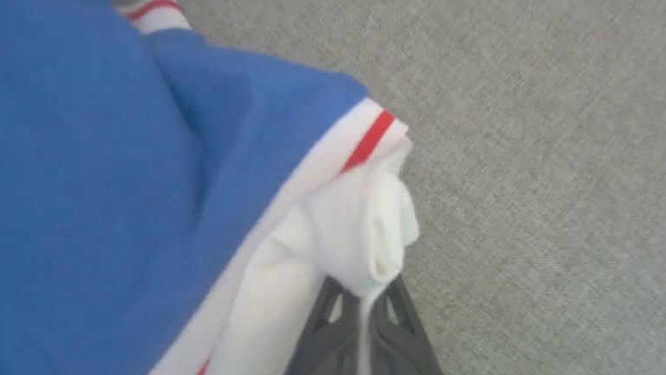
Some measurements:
How far is pixel (662, 128) located from pixel (630, 124)?
(1) 2.5 cm
(2) 1.2 cm
Answer: (2) 1.2 cm
Please compute the straight-line distance between pixel (656, 214) and pixel (621, 372).
(1) 5.0 cm
(2) 9.5 cm
Answer: (1) 5.0 cm
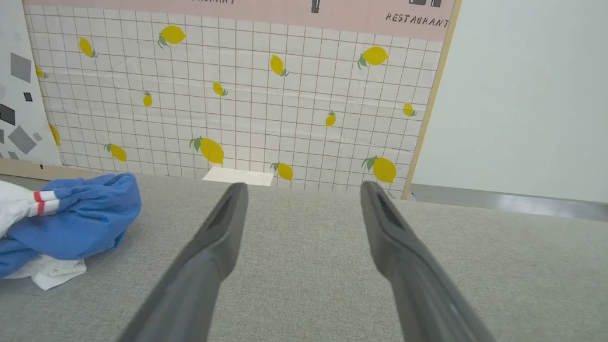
How far is pixel (541, 131) located from pixel (138, 48)?
(1) 140.3 cm
(2) 65.8 cm
Answer: (1) 140.3 cm
Please compute the straight-line distance between pixel (9, 233) and pixel (98, 338).
(1) 8.3 cm
(2) 12.0 cm
Answer: (2) 12.0 cm
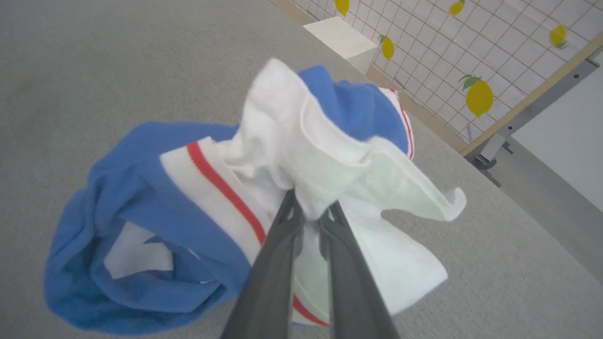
How far is pixel (517, 16) located from pixel (161, 19)?
(1) 134.5 cm
(2) 74.2 cm
Answer: (2) 74.2 cm
Please compute the straight-line distance between pixel (218, 24) and pixel (137, 12).
(1) 34.3 cm
(2) 13.1 cm
(3) 21.2 cm
(4) 55.4 cm
Answer: (2) 13.1 cm
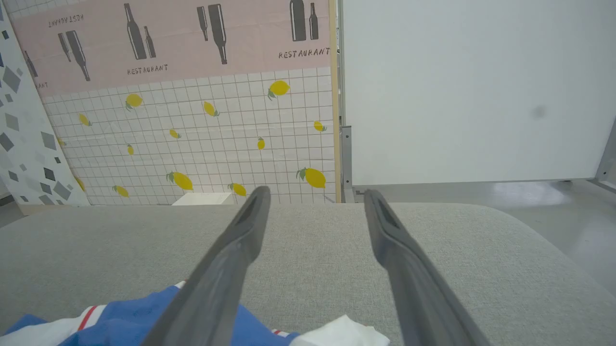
How far is pixel (266, 170) located from pixel (135, 50)?
(1) 289.2 cm
(2) 136.5 cm
(3) 64.4 cm
Answer: (3) 64.4 cm
Please compute the straight-line distance between pixel (370, 295) and pixel (422, 232).
(1) 14.6 cm
(2) 29.6 cm
Answer: (1) 14.6 cm
